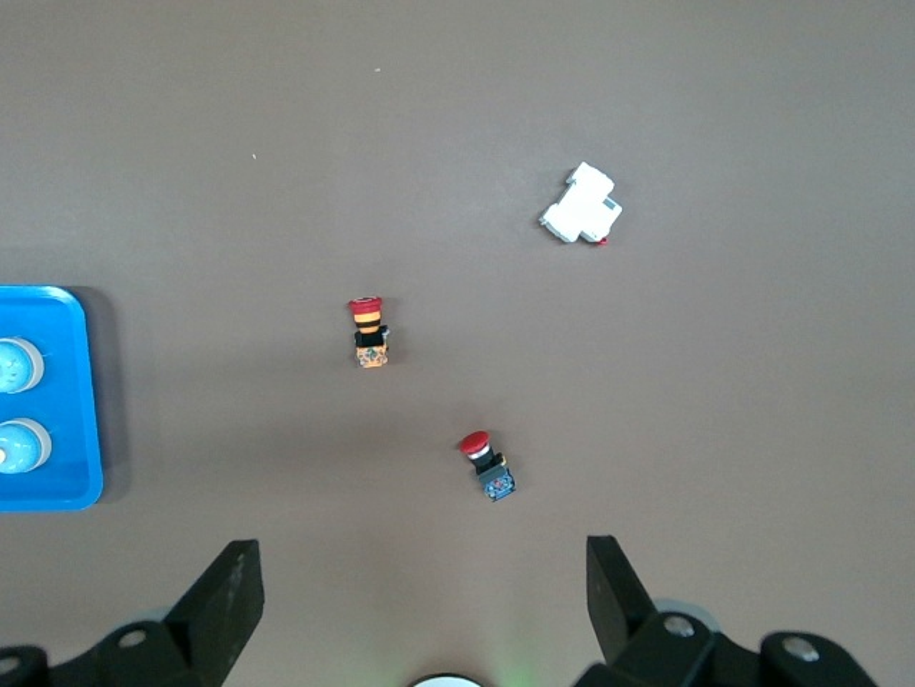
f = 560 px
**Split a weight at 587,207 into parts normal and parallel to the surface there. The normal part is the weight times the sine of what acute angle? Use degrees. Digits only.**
89

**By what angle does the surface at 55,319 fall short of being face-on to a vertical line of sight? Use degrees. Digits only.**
2

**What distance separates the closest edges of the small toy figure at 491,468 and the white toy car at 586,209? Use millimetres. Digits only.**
237

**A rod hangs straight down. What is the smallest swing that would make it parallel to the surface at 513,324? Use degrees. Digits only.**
90

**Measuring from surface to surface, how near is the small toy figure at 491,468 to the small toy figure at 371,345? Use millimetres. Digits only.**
131

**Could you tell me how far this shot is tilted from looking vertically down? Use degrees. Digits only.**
9

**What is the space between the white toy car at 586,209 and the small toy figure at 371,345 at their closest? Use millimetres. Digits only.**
195

